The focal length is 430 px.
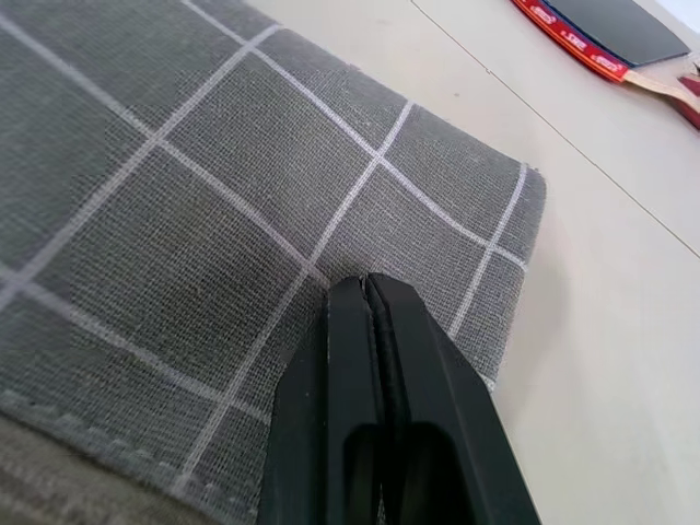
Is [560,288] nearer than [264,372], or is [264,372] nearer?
[264,372]

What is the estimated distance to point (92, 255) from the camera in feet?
0.239

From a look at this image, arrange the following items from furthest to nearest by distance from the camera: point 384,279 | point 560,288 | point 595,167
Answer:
point 595,167 > point 560,288 > point 384,279

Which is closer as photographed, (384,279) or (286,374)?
(286,374)

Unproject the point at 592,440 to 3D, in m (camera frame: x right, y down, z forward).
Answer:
(0.066, 0.047, 0.113)

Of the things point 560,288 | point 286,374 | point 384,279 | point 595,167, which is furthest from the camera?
point 595,167

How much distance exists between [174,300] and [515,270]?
0.282ft

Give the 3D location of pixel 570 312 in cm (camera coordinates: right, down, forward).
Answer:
(7.2, 1.6, 13.7)

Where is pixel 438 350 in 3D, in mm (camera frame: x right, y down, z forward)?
(14, 14, 66)

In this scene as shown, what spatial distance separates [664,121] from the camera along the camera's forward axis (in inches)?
10.82

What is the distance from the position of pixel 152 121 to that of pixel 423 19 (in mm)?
195

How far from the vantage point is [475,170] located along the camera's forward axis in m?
0.125

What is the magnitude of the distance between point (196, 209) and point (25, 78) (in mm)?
38

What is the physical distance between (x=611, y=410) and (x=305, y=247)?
0.327 ft

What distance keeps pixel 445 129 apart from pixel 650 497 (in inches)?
4.45

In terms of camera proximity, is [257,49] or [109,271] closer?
[109,271]

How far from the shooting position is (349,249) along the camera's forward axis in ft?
0.332

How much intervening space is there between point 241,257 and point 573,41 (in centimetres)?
28.6

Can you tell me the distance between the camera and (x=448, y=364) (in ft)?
0.211

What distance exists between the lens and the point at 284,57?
0.107 meters

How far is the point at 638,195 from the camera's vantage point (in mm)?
203

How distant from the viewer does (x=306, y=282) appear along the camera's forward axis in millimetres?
93

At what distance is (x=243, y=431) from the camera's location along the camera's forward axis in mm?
76
